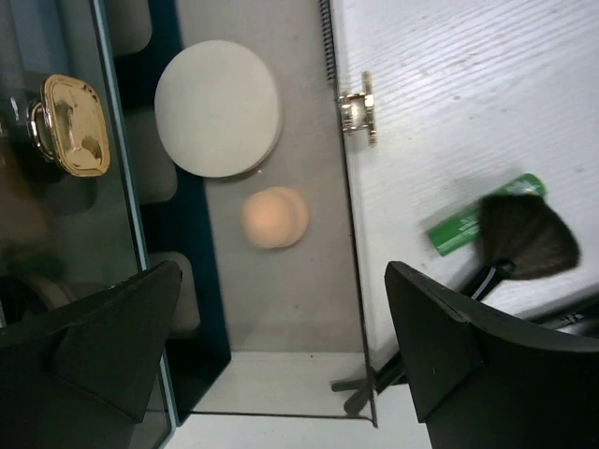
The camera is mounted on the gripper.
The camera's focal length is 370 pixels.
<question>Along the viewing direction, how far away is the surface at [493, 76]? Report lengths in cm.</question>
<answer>21.7 cm.</answer>
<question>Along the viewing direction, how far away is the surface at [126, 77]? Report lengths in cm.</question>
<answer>26.4 cm.</answer>
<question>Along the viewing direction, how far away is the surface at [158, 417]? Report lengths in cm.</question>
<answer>19.6 cm.</answer>
